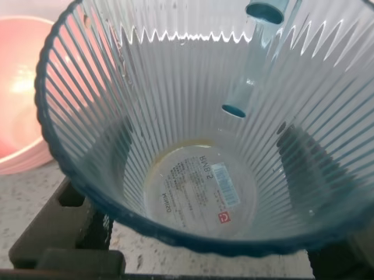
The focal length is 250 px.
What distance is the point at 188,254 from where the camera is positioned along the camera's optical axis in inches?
8.31

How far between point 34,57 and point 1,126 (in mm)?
77

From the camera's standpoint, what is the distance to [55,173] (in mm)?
237

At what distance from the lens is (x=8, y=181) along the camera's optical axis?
0.233m

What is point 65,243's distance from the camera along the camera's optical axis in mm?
68

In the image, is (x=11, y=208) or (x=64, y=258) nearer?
(x=64, y=258)

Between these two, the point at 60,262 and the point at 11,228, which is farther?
the point at 11,228

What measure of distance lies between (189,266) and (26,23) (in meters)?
0.257

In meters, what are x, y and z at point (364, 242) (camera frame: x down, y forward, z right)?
(0.029, 0.071, 0.050)

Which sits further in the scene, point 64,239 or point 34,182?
point 34,182

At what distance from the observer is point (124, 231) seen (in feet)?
0.713

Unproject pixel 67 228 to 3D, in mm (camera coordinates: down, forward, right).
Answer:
(26, 72, -35)

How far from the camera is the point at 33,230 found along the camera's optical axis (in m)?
0.070

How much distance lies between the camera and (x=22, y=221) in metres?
0.218

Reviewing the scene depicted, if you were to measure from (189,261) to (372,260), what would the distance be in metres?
0.165

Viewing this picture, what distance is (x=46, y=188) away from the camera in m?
0.232

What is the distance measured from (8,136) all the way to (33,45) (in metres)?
0.093
